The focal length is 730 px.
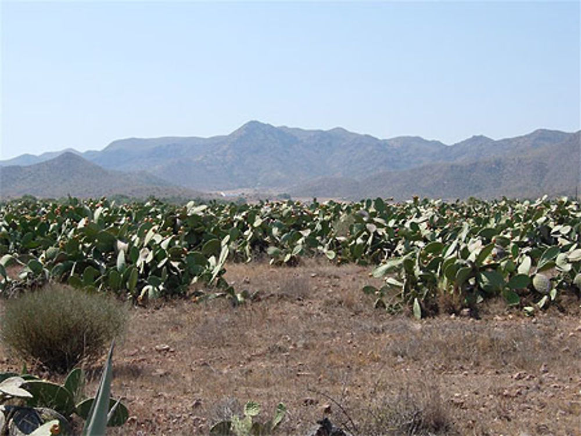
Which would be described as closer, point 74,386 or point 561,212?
point 74,386

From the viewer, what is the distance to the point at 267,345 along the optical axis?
6.92 metres

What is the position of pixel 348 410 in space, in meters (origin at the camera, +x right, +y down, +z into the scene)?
(0.38, 1.25, 4.73)

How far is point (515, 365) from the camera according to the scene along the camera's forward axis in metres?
6.28

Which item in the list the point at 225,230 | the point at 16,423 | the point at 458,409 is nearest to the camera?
the point at 16,423

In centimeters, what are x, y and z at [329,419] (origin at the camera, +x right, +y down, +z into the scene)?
(23, 123, 443)

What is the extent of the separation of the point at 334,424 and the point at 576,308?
193 inches

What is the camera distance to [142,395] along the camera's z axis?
5.36 metres

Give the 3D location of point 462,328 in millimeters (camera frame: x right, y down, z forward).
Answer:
(1727, 1111, 7324)

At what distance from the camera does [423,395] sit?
16.0 ft

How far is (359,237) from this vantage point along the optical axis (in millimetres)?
11852

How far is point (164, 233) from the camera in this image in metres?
11.0

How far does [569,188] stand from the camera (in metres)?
60.1

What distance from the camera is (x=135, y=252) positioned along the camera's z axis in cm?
936

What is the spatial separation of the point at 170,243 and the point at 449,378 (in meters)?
4.89

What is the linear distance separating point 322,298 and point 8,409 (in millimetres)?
5221

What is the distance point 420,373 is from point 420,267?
9.56 ft

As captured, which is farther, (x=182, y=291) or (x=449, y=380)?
(x=182, y=291)

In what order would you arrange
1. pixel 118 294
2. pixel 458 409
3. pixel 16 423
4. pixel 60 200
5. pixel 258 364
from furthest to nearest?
1. pixel 60 200
2. pixel 118 294
3. pixel 258 364
4. pixel 458 409
5. pixel 16 423

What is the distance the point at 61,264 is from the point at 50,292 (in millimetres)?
3111

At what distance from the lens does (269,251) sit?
1184 centimetres

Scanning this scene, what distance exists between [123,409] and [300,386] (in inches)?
64.9

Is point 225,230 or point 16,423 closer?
point 16,423
